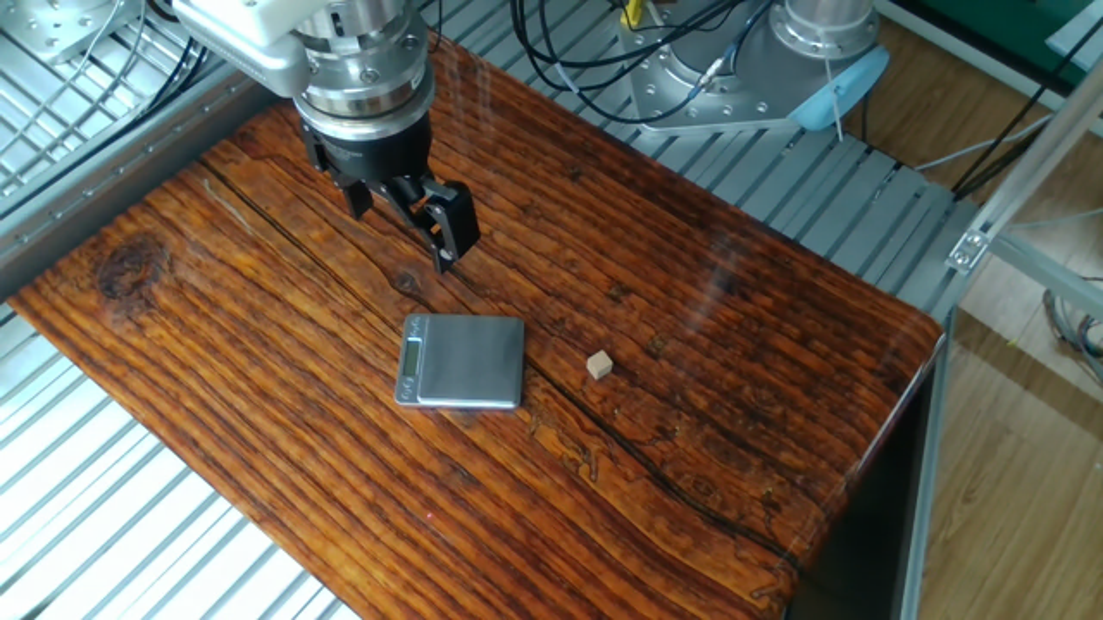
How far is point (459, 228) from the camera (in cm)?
56.3
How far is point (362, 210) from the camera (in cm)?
65.9
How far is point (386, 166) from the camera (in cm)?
52.2
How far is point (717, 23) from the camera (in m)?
0.918
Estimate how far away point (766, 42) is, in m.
0.882
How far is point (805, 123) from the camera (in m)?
0.895
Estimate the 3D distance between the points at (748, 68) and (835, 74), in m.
0.104
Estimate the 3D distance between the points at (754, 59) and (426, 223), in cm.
50.5
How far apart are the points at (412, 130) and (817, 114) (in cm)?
53.2
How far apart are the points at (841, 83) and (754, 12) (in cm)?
13.2
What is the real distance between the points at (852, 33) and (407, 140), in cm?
52.1
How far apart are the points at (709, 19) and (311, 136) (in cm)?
53.4
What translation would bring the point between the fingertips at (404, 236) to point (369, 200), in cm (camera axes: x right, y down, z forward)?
-3.1, -3.1, 1.1
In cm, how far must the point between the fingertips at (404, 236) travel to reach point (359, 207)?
4.5
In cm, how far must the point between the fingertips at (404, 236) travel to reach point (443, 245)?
7.1
